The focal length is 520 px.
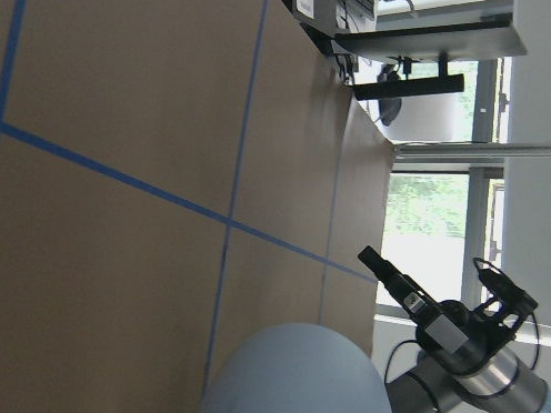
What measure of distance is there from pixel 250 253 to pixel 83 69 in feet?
1.26

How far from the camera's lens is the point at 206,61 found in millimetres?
686

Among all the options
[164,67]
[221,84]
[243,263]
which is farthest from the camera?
[243,263]

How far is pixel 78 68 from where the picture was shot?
1.656 ft

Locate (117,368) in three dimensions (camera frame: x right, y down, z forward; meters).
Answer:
(-0.180, 0.184, 0.571)

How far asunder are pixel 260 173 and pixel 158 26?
28.6 centimetres

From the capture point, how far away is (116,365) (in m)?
0.57

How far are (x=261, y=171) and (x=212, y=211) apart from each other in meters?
0.14

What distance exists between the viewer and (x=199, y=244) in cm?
68.7

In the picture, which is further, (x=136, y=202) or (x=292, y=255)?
(x=292, y=255)

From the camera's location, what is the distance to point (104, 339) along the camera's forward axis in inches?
21.77

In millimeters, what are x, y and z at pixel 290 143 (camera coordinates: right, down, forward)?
(25, -107, 887)

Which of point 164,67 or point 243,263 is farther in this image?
point 243,263

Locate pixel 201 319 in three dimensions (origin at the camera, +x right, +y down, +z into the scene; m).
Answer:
(-0.101, 0.155, 0.696)

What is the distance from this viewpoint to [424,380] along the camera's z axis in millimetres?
699

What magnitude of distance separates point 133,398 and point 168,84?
0.38m

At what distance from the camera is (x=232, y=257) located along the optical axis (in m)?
0.76

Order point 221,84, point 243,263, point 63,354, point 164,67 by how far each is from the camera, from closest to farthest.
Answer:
1. point 63,354
2. point 164,67
3. point 221,84
4. point 243,263

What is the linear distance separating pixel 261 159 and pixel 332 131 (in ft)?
0.84

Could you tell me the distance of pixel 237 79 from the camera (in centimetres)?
74.7

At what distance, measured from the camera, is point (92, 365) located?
540mm

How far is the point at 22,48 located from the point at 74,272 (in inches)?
8.57

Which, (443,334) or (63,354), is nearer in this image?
(63,354)
